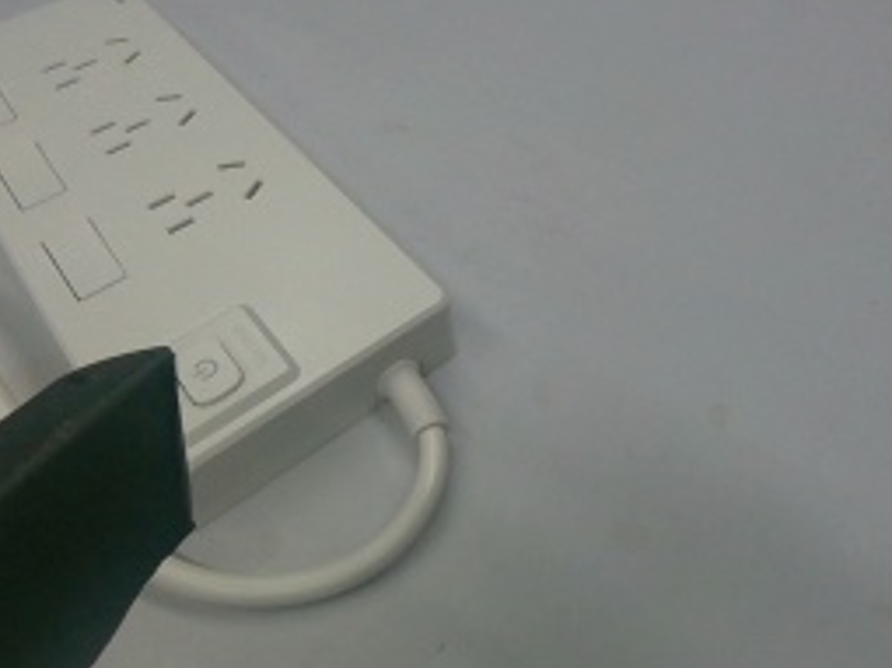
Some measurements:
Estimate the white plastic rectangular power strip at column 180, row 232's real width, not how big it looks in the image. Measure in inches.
about 3.4 in
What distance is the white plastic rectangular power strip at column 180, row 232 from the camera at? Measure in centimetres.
about 21.1 cm
